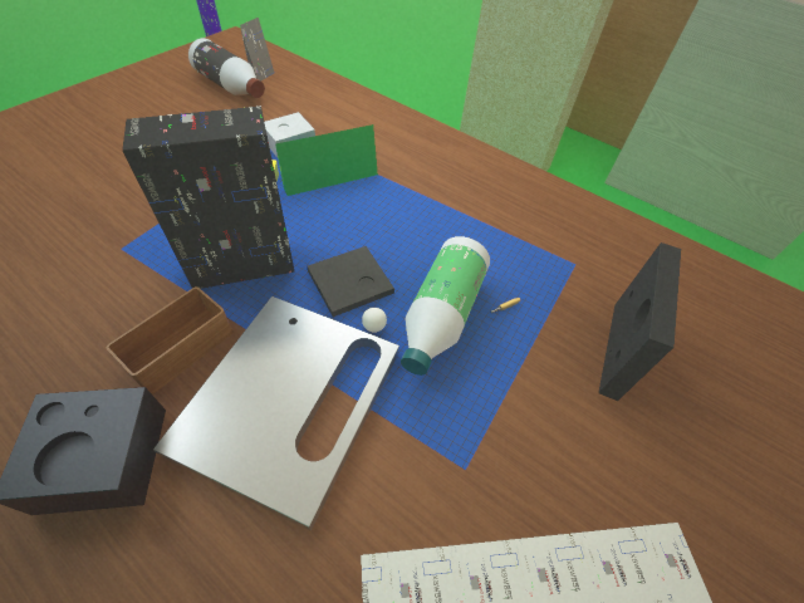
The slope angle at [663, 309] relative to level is 0°.
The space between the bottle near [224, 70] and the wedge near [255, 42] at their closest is 1.5cm.
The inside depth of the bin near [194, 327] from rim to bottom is 4.0cm.
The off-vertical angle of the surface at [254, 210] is 0°.
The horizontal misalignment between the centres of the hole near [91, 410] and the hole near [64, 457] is 4.2cm.
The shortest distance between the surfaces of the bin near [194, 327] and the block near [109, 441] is 1.9cm.
